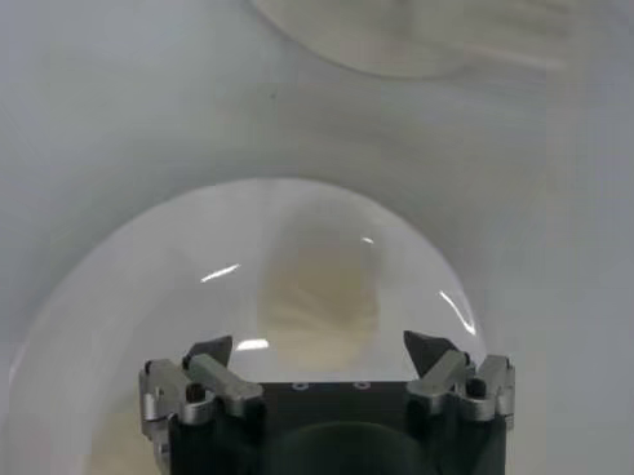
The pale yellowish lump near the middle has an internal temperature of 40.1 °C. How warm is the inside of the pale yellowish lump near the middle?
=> 40.1 °C
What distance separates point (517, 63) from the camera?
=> About 34.9 centimetres.
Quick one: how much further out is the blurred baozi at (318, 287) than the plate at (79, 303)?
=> About 5.3 centimetres.
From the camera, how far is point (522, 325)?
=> About 34.7 centimetres.
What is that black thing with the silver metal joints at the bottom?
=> A gripper
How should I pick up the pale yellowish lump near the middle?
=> Grip it gently from both sides, as it looks soft and could be squashed.
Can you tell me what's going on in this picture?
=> A blurry view from above shows two pale, bun-like pieces on a shiny white plate, with a beige round object near the top edge.
